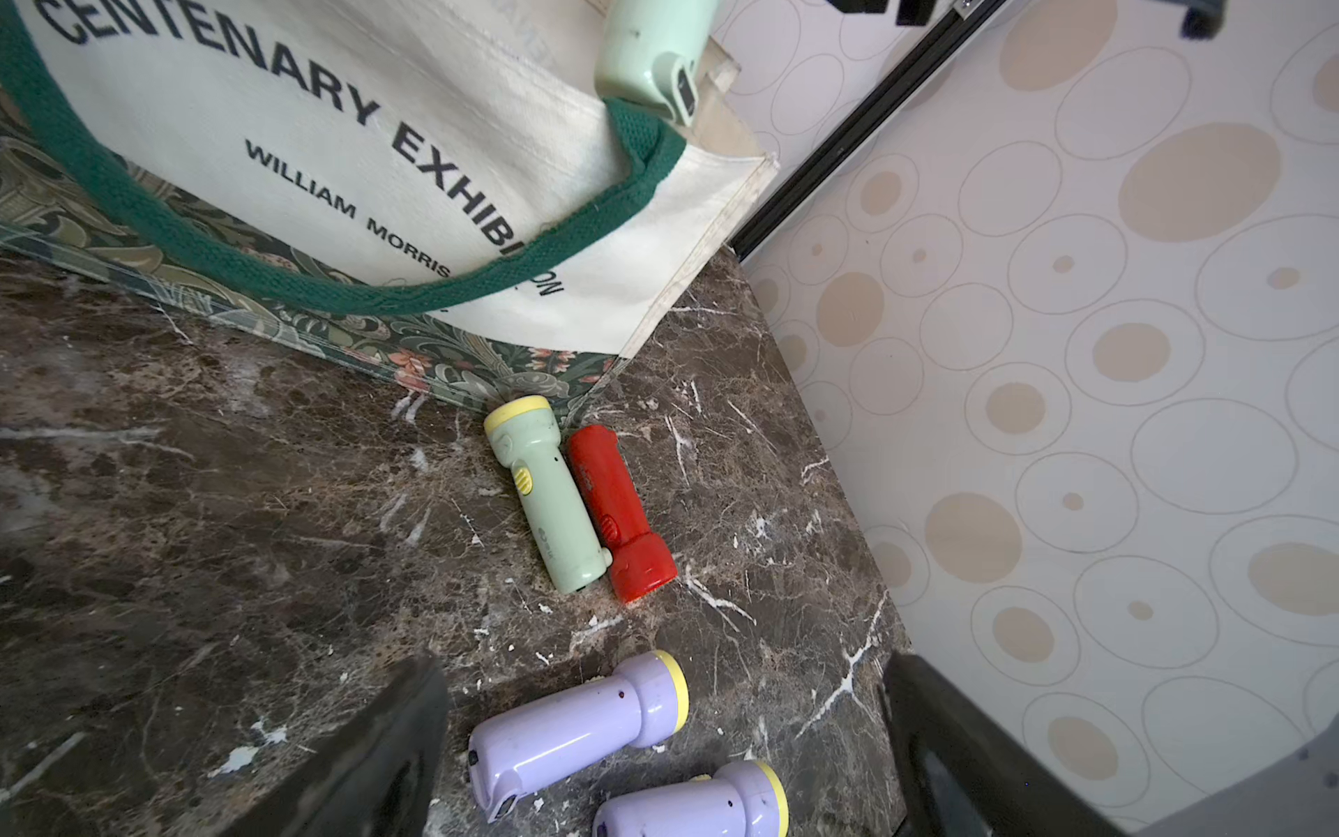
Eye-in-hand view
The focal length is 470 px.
* **spatial distance the pale green flashlight at (518, 425) to the red flashlight at (644, 568):** 4.7 inches
* **the red flashlight at (644, 568) distance from viewpoint:** 12.3 inches
* **the lilac flashlight at (532, 745) long side:** 4.8 inches
